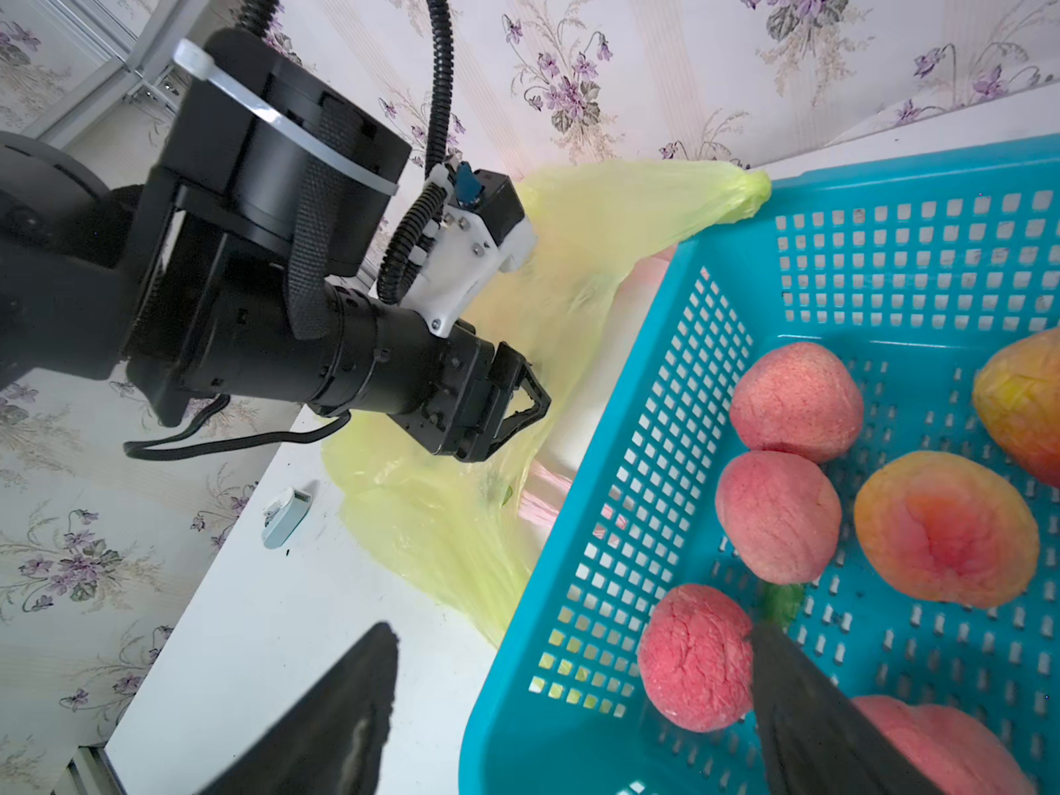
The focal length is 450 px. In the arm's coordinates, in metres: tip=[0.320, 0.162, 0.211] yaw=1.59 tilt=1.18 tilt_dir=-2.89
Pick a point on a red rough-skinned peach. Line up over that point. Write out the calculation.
Red rough-skinned peach: at (697, 658)
Going straight down, the gripper lands at: (747, 713)
Offset right in the image ≈ -0.014 m
Offset up in the image ≈ 0.020 m
Image right, in the arm's axes = (cos(yaw), sin(yaw)) = (cos(1.59), sin(1.59)) = (-0.019, 1.000)
Image up, in the arm's axes = (-sin(yaw), cos(yaw)) = (-1.000, -0.019)
Move = offset right × image right + offset up × image up = -0.014 × (-0.019, 1.000) + 0.020 × (-1.000, -0.019) = (-0.020, -0.014) m
Target = tip + move = (0.320, 0.162) + (-0.020, -0.014) = (0.300, 0.148) m
Length of the move = √((-0.020)² + (-0.014)²) = 0.024 m
Already lined up (within 0.02 m)? 0.024 ≥ 0.02, so no
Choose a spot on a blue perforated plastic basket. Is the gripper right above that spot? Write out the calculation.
Blue perforated plastic basket: at (957, 240)
Going straight down, the gripper lands at: (747, 713)
Offset right in the image ≈ 0.165 m
Offset up in the image ≈ 0.194 m
Image right, in the arm's axes = (cos(yaw), sin(yaw)) = (cos(1.59), sin(1.59)) = (-0.019, 1.000)
Image up, in the arm's axes = (-sin(yaw), cos(yaw)) = (-1.000, -0.019)
Move = offset right × image right + offset up × image up = 0.165 × (-0.019, 1.000) + 0.194 × (-1.000, -0.019) = (-0.197, 0.161) m
Target = tip + move = (0.320, 0.162) + (-0.197, 0.161) = (0.123, 0.323) m
Length of the move = √((-0.197)² + 0.161²) = 0.254 m
Lined up (within 0.02 m)? 0.254 ≥ 0.02, so no
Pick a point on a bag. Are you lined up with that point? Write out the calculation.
Bag: at (752, 188)
Going straight down, the gripper lands at: (747, 713)
Offset right in the image ≈ 0.076 m
Offset up in the image ≈ 0.224 m
Image right, in the arm's axes = (cos(yaw), sin(yaw)) = (cos(1.59), sin(1.59)) = (-0.019, 1.000)
Image up, in the arm's axes = (-sin(yaw), cos(yaw)) = (-1.000, -0.019)
Move = offset right × image right + offset up × image up = 0.076 × (-0.019, 1.000) + 0.224 × (-1.000, -0.019) = (-0.225, 0.072) m
Target = tip + move = (0.320, 0.162) + (-0.225, 0.072) = (0.095, 0.234) m
Length of the move = √((-0.225)² + 0.072²) = 0.236 m
Lined up (within 0.02 m)? 0.236 ≥ 0.02, so no
